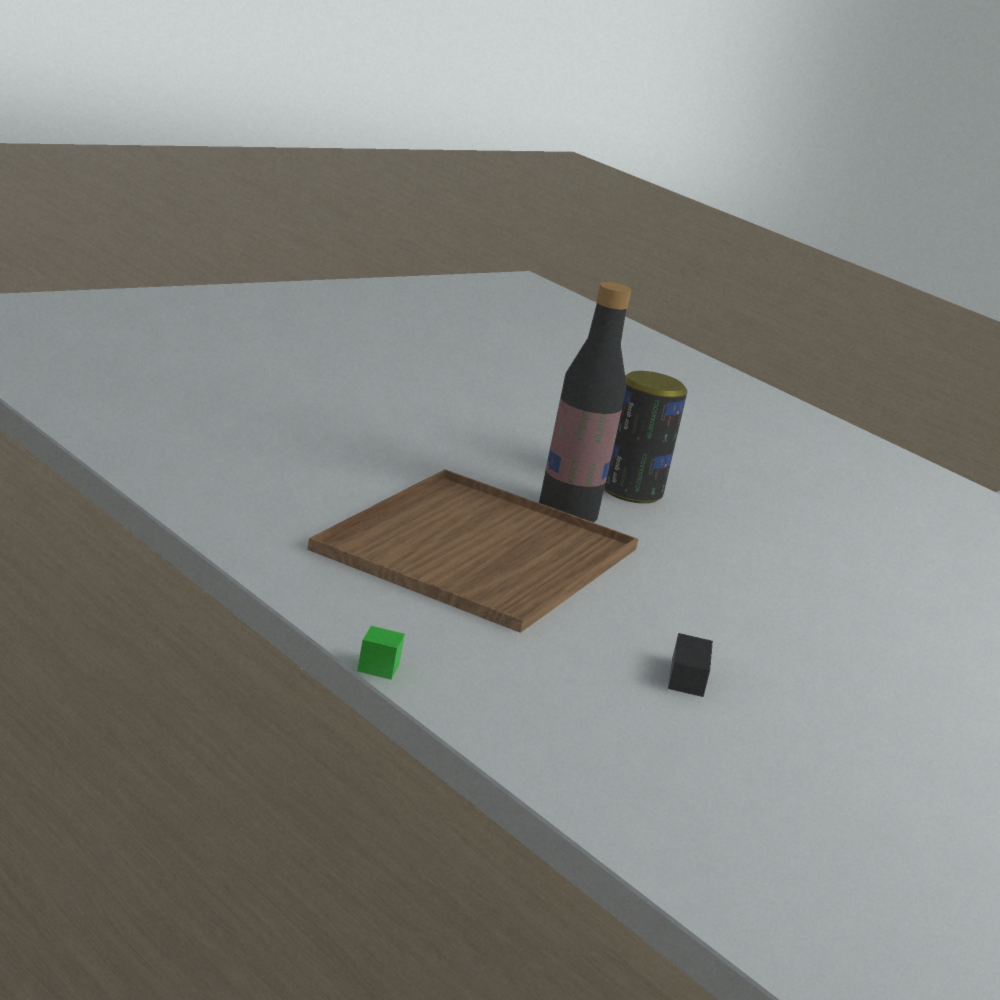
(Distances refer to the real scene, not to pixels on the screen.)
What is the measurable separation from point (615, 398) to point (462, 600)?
297mm

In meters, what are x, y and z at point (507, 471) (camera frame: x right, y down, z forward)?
(0.008, -0.029, 1.887)

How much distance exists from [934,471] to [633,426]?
480mm

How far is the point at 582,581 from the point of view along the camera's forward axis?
164.3 cm

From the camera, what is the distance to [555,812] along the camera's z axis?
4.212 ft

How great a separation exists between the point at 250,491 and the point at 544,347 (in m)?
0.693

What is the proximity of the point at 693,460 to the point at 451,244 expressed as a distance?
4062mm

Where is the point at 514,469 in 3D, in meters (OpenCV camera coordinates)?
(0.015, -0.031, 1.896)

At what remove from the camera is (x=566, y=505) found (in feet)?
5.839

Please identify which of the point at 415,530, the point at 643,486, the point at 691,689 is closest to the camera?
the point at 691,689

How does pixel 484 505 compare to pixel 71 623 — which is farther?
pixel 71 623

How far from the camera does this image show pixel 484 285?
8.332 feet

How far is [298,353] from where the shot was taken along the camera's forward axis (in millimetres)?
2117

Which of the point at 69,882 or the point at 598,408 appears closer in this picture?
the point at 598,408

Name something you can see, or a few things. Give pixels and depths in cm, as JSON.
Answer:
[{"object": "block", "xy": [690, 665], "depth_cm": 148.3}, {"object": "can", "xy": [645, 437], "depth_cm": 184.0}]

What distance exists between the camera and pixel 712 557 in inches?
69.77

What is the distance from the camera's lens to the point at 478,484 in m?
1.812

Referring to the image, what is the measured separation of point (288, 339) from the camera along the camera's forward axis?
215.8 cm
